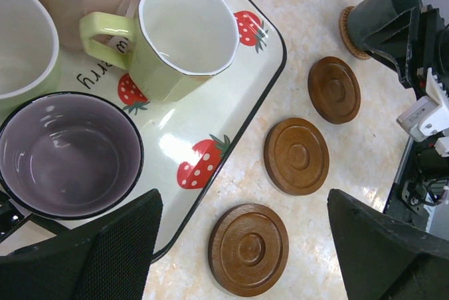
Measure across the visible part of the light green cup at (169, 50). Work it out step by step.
Real span ≈ 12.1 cm
Edge pixels: (85, 50), (236, 50)
Span in the image = 236 - 85 = 151 px
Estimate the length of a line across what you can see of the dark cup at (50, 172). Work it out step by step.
Real span ≈ 8.1 cm
Edge pixels: (28, 101), (65, 219)
Span in the image = √((65 - 28)² + (219 - 101)²) = 124 px
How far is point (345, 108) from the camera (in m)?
0.47
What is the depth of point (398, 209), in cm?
51.6
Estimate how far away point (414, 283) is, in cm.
7.4
